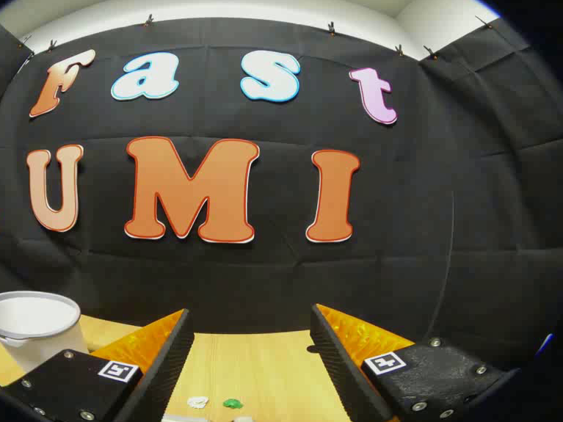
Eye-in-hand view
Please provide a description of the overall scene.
A black cloth backdrop carries colourful cut-out letters that spell "Fast UMI" and is held up by clips along its top edge. In front of it is a light wooden surface with a white container on the left and a few small objects near the bottom. Two dark gripper fingers with orange inner faces and square black-and-white markers extend into view from the lower corners.
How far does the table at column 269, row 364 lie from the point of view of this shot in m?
Looks like 0.478 m.
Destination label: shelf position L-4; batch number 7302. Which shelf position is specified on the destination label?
The specified shelf position is L-4.
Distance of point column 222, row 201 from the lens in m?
Point column 222, row 201 sits about 0.532 m away.
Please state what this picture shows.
The picture shows a two-fingered gripper over a light wooden surface, facing a black backdrop with large decorative letters.
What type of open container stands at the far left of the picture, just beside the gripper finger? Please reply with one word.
Bucket
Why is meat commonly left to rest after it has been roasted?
Meat is left to rest so that it retains more of its juices when it is carved.
